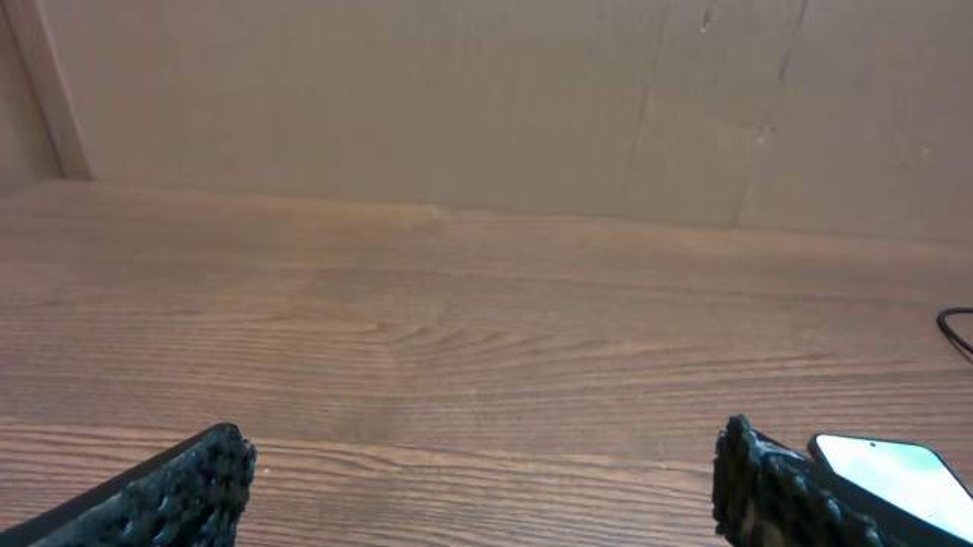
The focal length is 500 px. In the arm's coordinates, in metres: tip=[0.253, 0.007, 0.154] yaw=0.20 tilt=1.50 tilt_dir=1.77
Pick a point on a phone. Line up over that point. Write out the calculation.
Phone: pixel (893, 468)
Where the gripper would land: below the picture
Error right in the picture ≈ 0.261 m
Error up in the picture ≈ 0.134 m
Picture right, in the arm's axes = (cos(yaw), sin(yaw)) = (cos(0.20), sin(0.20)) = (0.980, 0.199)
Picture up, in the arm's axes = (-sin(yaw), cos(yaw)) = (-0.199, 0.980)
Move = error right × picture right + error up × picture up = 0.261 × (0.980, 0.199) + 0.134 × (-0.199, 0.980) = (0.229, 0.183) m
Target = tip + move = (0.253, 0.007) + (0.229, 0.183) = (0.482, 0.190) m
Length of the move = √(0.229² + 0.183²) = 0.293 m
Lined up before moving (within 0.02 m)? 0.293 ≥ 0.02, so no
